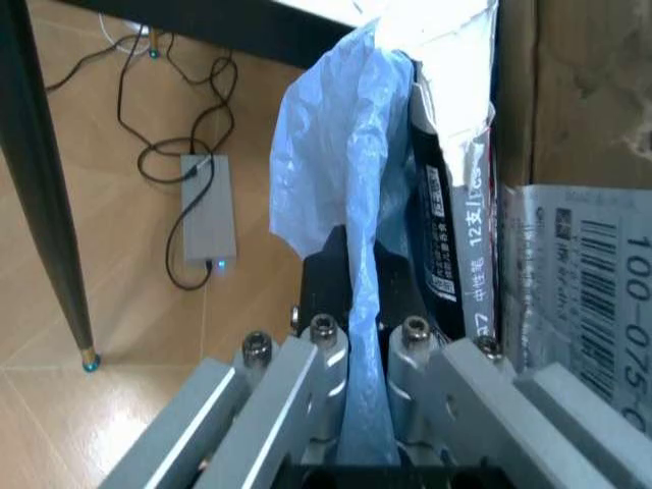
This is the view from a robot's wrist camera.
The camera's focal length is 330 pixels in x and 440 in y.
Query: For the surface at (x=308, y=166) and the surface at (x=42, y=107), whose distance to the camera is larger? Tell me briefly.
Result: The surface at (x=42, y=107) is more distant.
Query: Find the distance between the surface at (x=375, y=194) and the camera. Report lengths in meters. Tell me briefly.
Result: Its depth is about 0.10 metres.
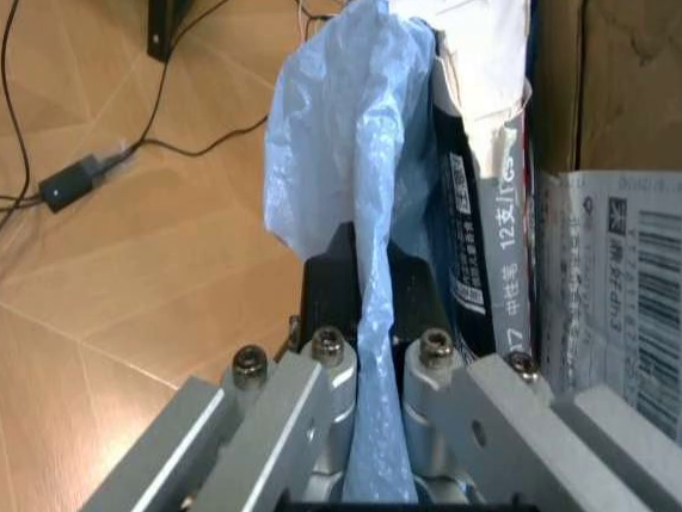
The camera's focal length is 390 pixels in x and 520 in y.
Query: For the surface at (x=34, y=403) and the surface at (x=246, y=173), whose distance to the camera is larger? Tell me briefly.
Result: The surface at (x=246, y=173) is more distant.
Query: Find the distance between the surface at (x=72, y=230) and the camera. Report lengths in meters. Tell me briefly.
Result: Its depth is about 0.83 metres.
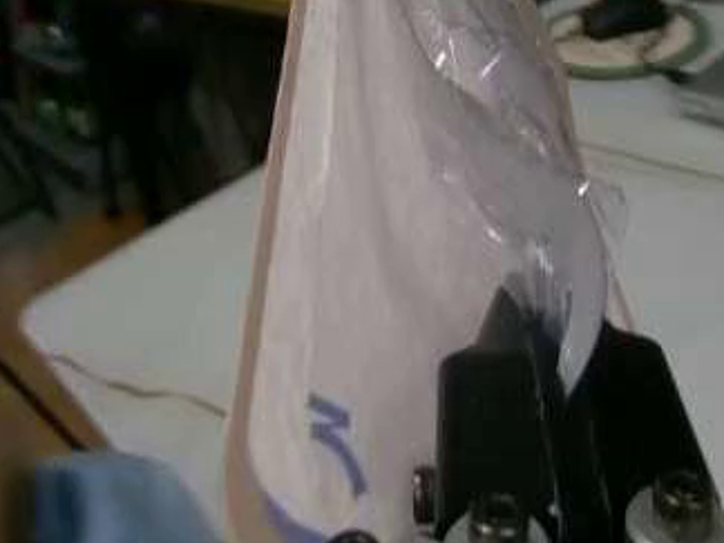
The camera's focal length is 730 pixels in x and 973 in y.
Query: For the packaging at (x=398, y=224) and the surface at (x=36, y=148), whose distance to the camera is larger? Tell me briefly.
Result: The surface at (x=36, y=148) is more distant.
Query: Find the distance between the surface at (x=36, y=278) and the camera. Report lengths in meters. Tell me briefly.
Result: Its depth is about 2.51 metres.
